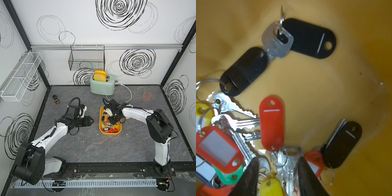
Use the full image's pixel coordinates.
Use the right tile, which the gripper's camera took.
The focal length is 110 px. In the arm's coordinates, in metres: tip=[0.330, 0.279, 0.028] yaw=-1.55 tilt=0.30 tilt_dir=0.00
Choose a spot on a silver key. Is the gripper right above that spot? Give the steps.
Silver key: at (288, 163)
Spot straight below the gripper: (279, 151)
Offset right in the picture ≈ 0.010 m
Offset up in the picture ≈ -0.012 m
Picture right, in the arm's axes = (cos(yaw), sin(yaw)) = (cos(-1.55), sin(-1.55)) = (0.021, -1.000)
Picture up, in the arm's axes = (-sin(yaw), cos(yaw)) = (1.000, 0.021)
Move = offset right × picture right + offset up × picture up = 0.010 × (0.021, -1.000) + (-0.012) × (1.000, 0.021) = (-0.012, -0.010) m
New position = tip + move = (0.330, 0.279) + (-0.012, -0.010) = (0.318, 0.269) m
Length of the move = √((-0.012)² + (-0.010)²) = 0.016 m
Lined up (within 0.02 m)? 0.016 < 0.02, so yes
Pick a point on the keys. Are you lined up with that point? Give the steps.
Keys: at (219, 145)
Spot straight below the gripper: (279, 151)
Offset right in the picture ≈ -0.051 m
Offset up in the picture ≈ 0.012 m
Picture right, in the arm's axes = (cos(yaw), sin(yaw)) = (cos(-1.55), sin(-1.55)) = (0.021, -1.000)
Picture up, in the arm's axes = (-sin(yaw), cos(yaw)) = (1.000, 0.021)
Move = offset right × picture right + offset up × picture up = -0.051 × (0.021, -1.000) + 0.012 × (1.000, 0.021) = (0.011, 0.051) m
New position = tip + move = (0.330, 0.279) + (0.011, 0.051) = (0.341, 0.330) m
Length of the move = √(0.011² + 0.051²) = 0.052 m
Lined up (within 0.02 m)? 0.052 ≥ 0.02, so no
